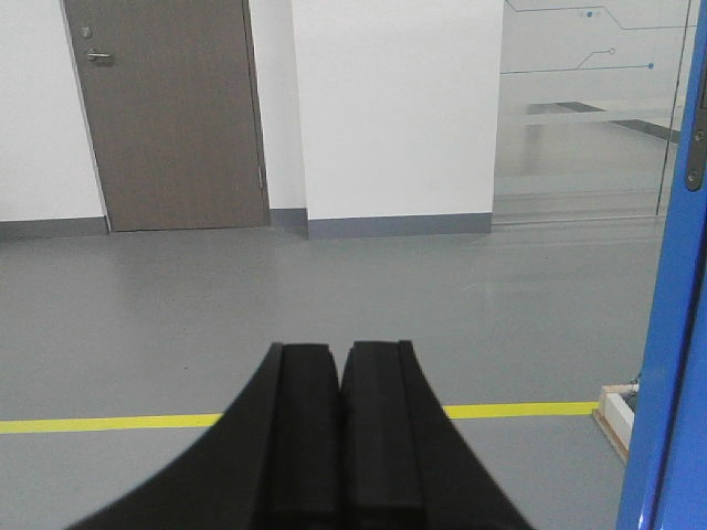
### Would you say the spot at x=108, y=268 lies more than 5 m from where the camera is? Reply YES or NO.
NO.

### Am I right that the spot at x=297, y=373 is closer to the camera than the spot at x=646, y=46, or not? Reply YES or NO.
YES.

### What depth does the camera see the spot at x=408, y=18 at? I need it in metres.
2.53

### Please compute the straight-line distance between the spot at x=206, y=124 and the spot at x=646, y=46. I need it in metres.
2.25

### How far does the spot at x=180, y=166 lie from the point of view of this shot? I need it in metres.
3.02

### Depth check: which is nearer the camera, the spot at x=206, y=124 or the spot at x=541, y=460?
spot at x=541, y=460

